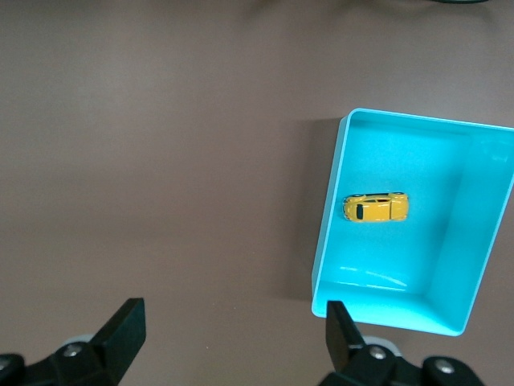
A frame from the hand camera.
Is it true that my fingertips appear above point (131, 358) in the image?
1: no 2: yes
2
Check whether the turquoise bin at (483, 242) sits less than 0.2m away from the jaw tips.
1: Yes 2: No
2
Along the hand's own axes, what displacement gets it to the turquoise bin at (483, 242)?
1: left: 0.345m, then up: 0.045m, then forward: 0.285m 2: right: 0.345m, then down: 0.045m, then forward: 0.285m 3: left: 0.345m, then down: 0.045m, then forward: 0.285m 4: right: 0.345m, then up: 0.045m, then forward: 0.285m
2
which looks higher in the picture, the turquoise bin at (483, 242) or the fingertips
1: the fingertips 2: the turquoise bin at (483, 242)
2
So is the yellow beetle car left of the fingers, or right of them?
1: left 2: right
2
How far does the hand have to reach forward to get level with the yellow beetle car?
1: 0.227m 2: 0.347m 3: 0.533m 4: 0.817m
2
